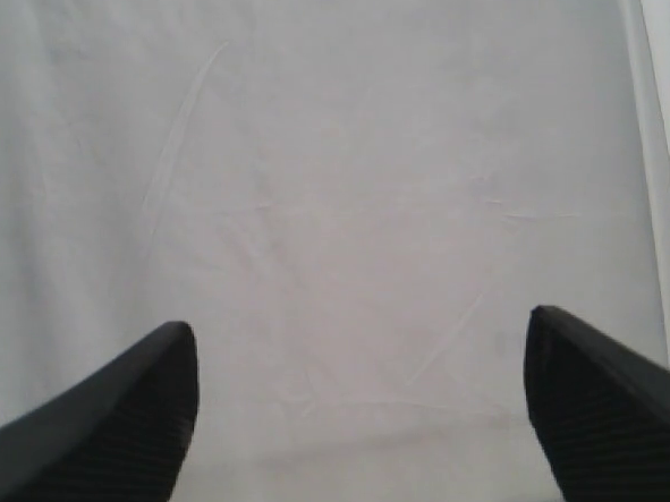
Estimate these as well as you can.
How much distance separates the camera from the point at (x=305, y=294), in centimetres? roughly 77.3 cm
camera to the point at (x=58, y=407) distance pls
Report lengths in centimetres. roughly 8.3 cm
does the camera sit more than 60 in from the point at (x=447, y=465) no
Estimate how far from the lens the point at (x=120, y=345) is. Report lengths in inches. roughly 30.9 in
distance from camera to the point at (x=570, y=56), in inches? roughly 30.1 in
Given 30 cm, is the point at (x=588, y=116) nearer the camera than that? no
